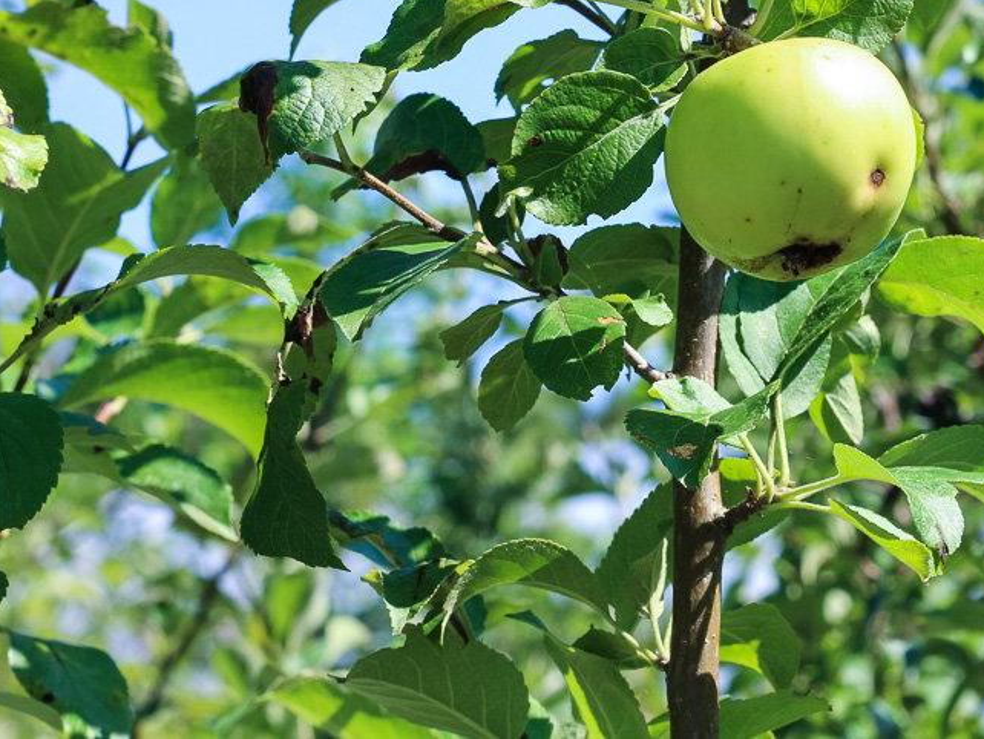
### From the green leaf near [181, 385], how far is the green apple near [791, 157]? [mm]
285 millimeters

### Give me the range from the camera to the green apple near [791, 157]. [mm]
453 millimeters

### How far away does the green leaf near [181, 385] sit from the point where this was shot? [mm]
637 millimeters

